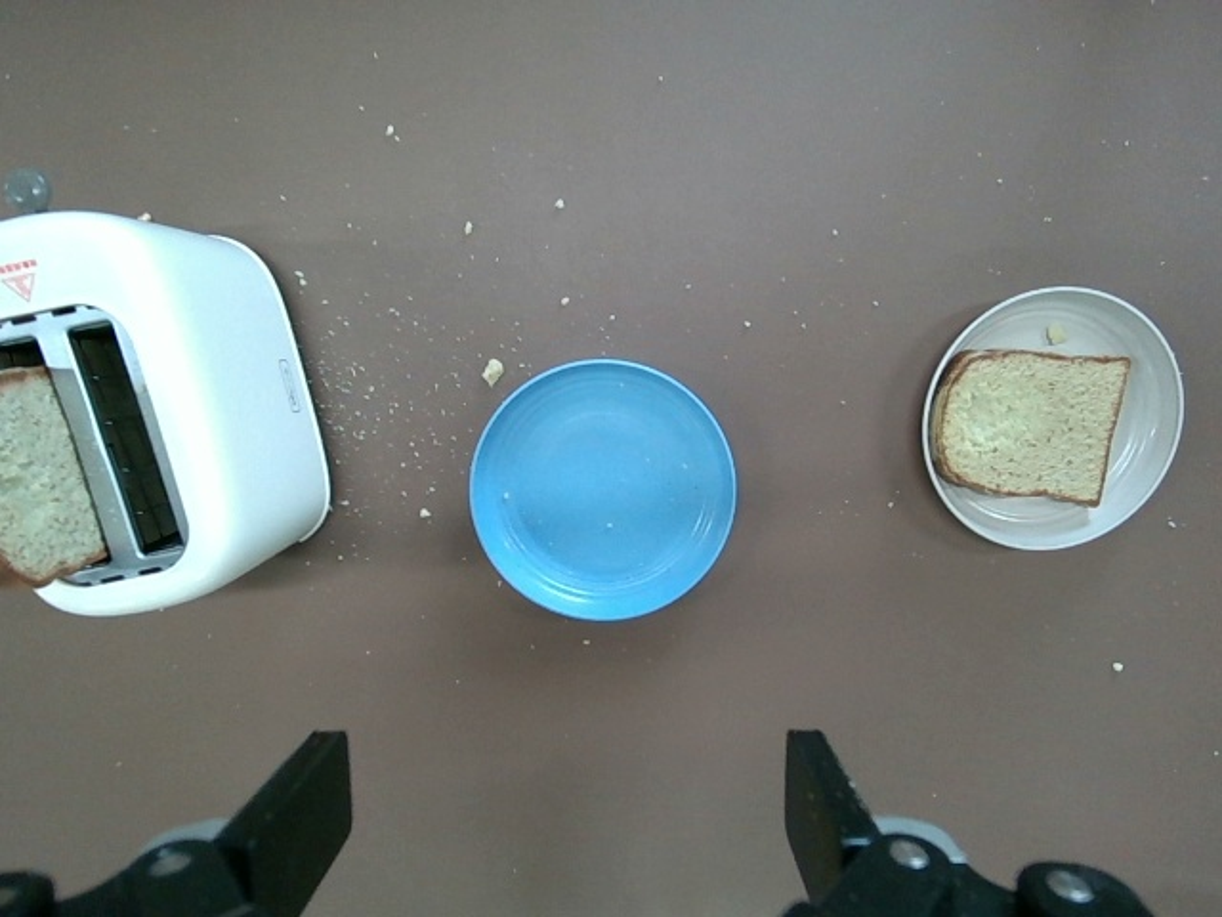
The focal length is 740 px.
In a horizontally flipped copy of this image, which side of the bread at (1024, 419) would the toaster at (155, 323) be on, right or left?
right
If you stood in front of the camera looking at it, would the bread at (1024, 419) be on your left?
yes
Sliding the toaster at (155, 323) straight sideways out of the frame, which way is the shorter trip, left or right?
left
